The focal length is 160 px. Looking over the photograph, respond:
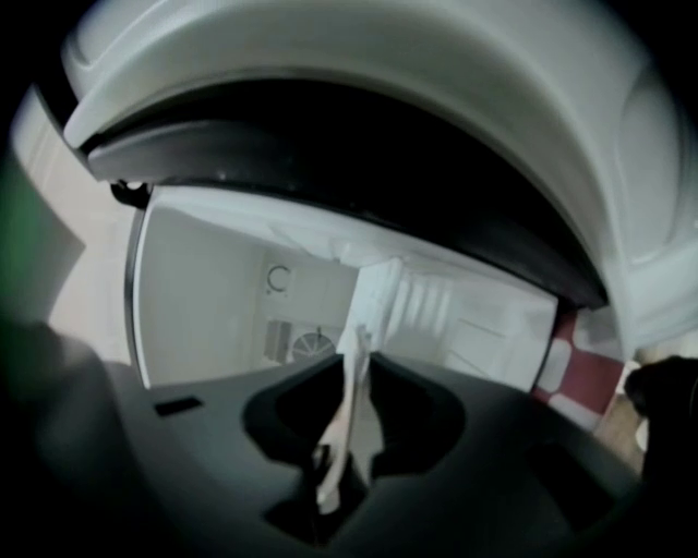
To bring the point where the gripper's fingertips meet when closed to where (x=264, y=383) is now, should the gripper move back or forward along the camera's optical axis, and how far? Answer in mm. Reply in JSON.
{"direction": "back", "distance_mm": 47}

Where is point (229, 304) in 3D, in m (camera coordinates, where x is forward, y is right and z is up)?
(0.199, -0.173, -0.041)

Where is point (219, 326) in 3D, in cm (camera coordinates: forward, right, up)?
(18.2, -18.0, -6.9)

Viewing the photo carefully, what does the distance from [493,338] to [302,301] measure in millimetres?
309

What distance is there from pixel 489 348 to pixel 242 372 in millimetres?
429

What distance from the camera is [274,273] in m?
0.276

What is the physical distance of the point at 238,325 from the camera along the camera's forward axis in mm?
229

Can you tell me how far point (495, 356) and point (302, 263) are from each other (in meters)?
0.332

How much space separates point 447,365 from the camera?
258mm

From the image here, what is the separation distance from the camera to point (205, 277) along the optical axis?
0.148 metres

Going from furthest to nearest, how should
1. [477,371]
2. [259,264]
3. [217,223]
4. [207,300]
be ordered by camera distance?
[259,264]
[477,371]
[207,300]
[217,223]

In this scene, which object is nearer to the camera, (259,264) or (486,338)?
(486,338)

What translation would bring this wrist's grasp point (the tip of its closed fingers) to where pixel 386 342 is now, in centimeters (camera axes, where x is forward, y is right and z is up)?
(19.3, 7.4, -7.6)

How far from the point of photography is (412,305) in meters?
0.299

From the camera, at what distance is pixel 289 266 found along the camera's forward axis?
0.277m

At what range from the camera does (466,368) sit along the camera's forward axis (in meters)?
0.213

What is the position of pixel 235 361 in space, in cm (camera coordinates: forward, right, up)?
(23.0, -20.3, -14.9)

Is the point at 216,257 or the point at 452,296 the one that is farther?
the point at 452,296

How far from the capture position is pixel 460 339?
249 millimetres

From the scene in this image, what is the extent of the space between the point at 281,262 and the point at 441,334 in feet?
1.103

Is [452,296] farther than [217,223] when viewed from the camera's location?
Yes

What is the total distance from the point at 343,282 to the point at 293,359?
172 mm

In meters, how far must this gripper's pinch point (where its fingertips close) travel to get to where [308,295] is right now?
0.190

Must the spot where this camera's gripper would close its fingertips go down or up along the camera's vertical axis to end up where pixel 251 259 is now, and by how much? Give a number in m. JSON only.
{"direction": "up", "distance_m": 0.078}

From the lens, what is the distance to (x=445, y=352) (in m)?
0.276

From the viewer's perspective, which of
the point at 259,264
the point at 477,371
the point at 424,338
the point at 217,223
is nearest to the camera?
the point at 217,223

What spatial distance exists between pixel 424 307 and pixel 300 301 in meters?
0.234
